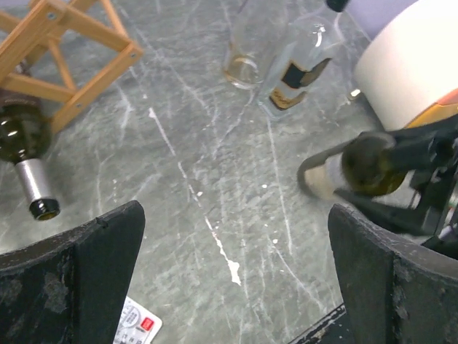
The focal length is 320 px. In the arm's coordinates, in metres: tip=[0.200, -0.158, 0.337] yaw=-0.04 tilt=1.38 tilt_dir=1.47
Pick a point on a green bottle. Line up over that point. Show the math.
Green bottle: at (12, 124)
Spot straight below the gripper: (172, 290)
Error right in the image ~ -0.212 m
Error up in the image ~ 0.157 m
Image right, in the arm's axes = (cos(yaw), sin(yaw)) = (cos(-0.04), sin(-0.04)) = (0.999, -0.040)
Image up, in the arm's axes = (-sin(yaw), cos(yaw)) = (0.040, 0.999)
Move = error right * image right + error up * image up = -0.212 * (0.999, -0.040) + 0.157 * (0.040, 0.999) = (-0.206, 0.165) m
Goal = tip + move = (0.200, -0.158) + (-0.206, 0.165) = (-0.006, 0.007) m
Length of the move = sqrt((-0.206)**2 + 0.165**2) = 0.264 m
Lined up before the move (within 0.02 m)? 0.264 >= 0.02, so no
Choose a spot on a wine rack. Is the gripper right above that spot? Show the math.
Wine rack: at (54, 16)
Spot straight below the gripper: (172, 290)
Error right in the image ~ -0.156 m
Error up in the image ~ 0.209 m
Image right, in the arm's axes = (cos(yaw), sin(yaw)) = (cos(-0.04), sin(-0.04)) = (0.999, -0.040)
Image up, in the arm's axes = (-sin(yaw), cos(yaw)) = (0.040, 0.999)
Move = error right * image right + error up * image up = -0.156 * (0.999, -0.040) + 0.209 * (0.040, 0.999) = (-0.147, 0.215) m
Goal = tip + move = (0.200, -0.158) + (-0.147, 0.215) = (0.053, 0.057) m
Length of the move = sqrt((-0.147)**2 + 0.215**2) = 0.260 m
Lined up (within 0.02 m)? 0.260 >= 0.02, so no
